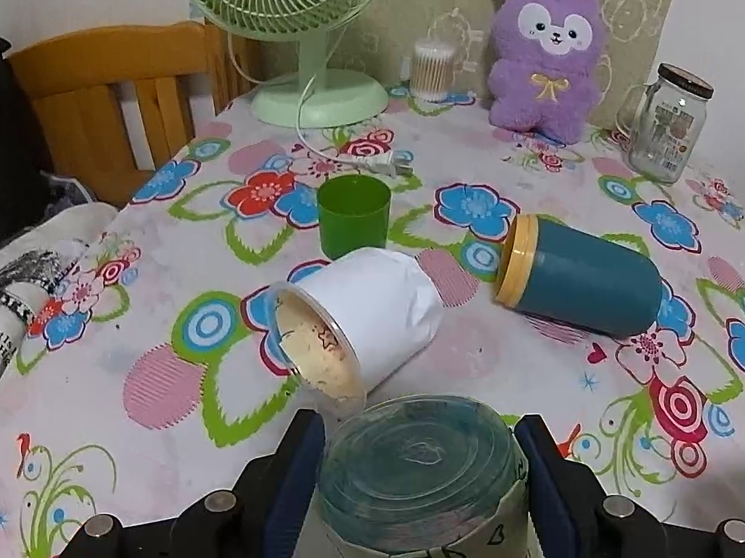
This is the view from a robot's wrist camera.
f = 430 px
**To tow the white paper-wrapped cup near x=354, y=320 over to the yellow lid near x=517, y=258, which way should the robot drag it, right or left?**
right

**If the image were flipped vertically, which would be further left, the white paper-wrapped cup or the yellow lid?**
the white paper-wrapped cup

